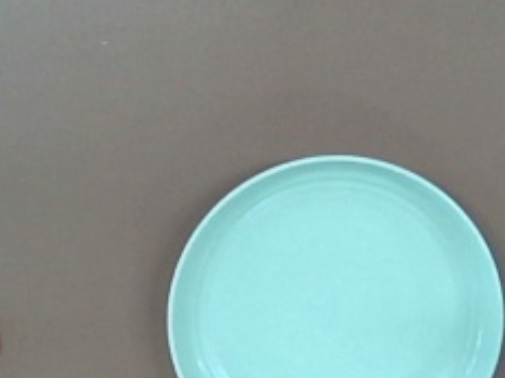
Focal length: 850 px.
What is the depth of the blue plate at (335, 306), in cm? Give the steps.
Actual span ≈ 19.8 cm
Edge pixels: (169, 317), (503, 317)
Span in the image = 503 − 169 = 334 px
Depth = focal length × actual span / span in the image = 850 × 19.8 / 334 = 50.4 cm
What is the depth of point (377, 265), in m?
0.510
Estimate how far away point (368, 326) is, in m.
0.520
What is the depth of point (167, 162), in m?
0.508
